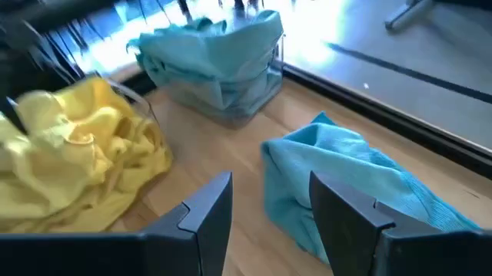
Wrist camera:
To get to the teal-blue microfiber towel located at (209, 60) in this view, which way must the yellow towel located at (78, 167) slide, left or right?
right
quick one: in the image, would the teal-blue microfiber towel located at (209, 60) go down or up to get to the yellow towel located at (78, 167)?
down
